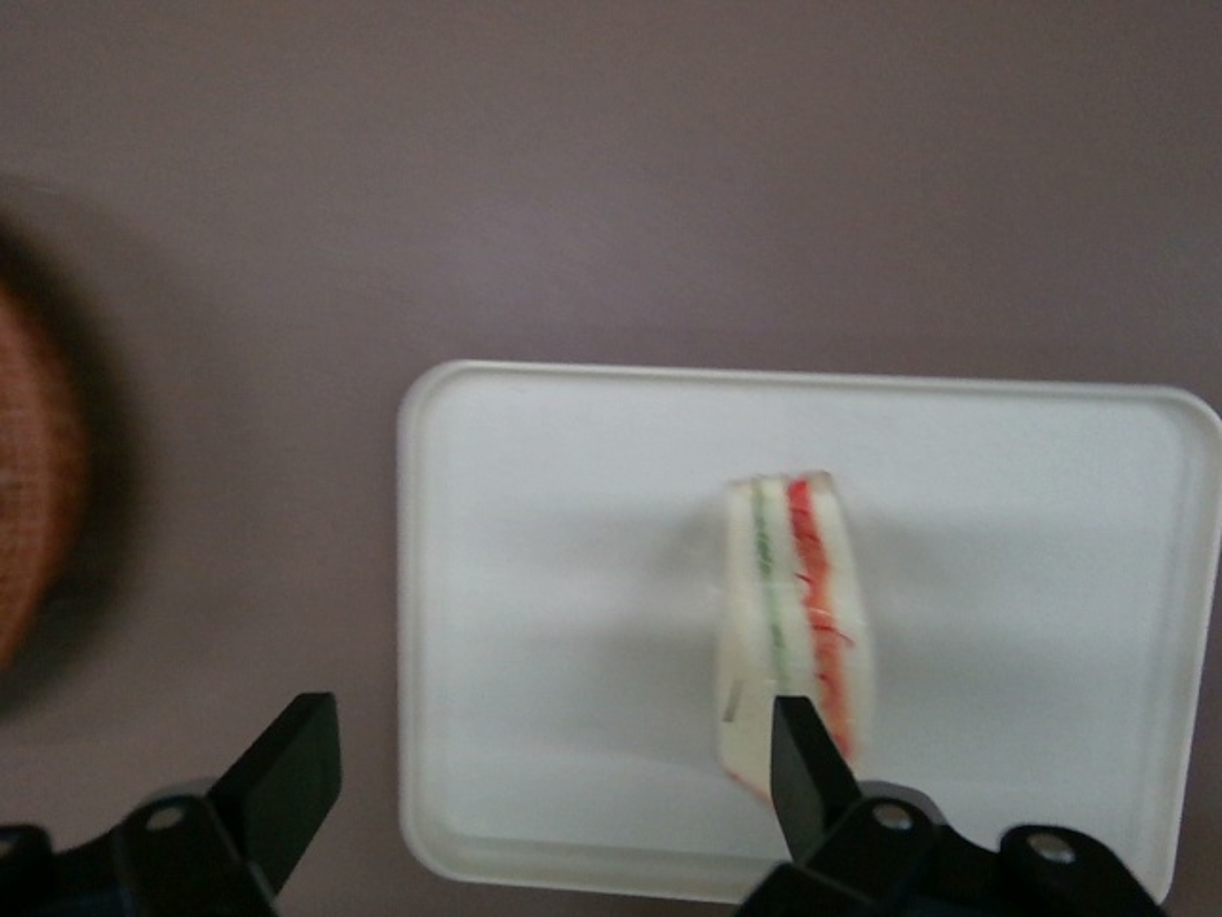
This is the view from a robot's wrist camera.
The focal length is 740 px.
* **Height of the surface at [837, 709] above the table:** 7 cm.
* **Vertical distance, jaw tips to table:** 20 cm.
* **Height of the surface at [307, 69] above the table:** 0 cm.
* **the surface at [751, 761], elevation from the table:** 3 cm.
